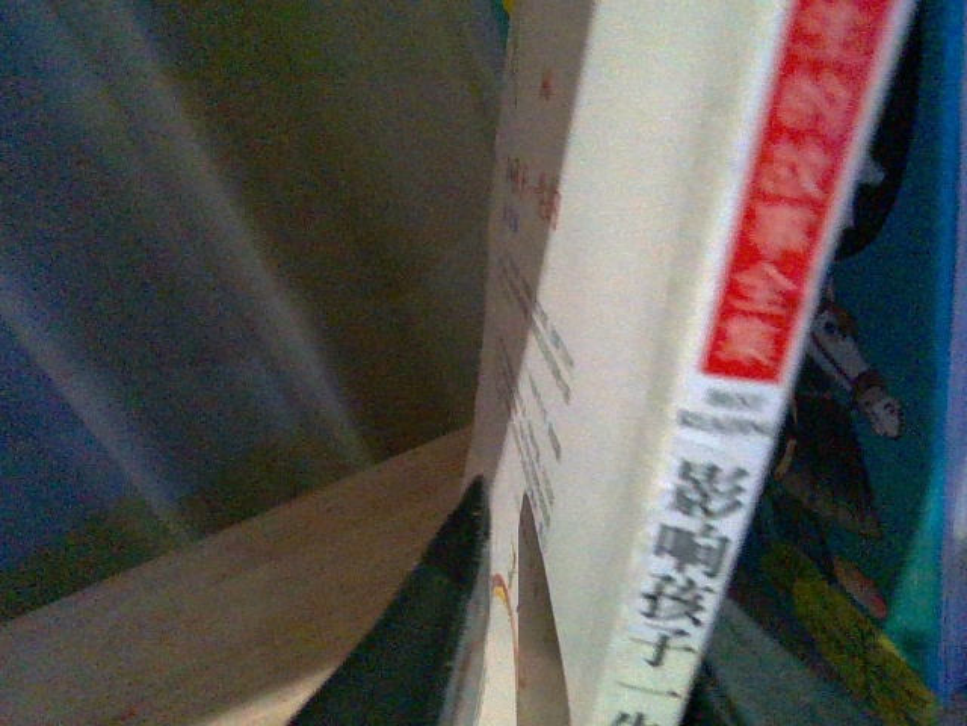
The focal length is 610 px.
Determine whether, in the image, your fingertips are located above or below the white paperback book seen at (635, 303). Below
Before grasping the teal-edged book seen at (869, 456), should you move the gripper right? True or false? True
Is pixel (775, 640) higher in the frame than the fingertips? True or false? False
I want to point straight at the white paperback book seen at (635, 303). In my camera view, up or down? Up
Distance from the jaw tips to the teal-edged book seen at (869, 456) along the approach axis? 1.2 centimeters
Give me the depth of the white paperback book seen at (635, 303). 6.1 centimeters
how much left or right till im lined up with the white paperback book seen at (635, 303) 0.6 centimeters right
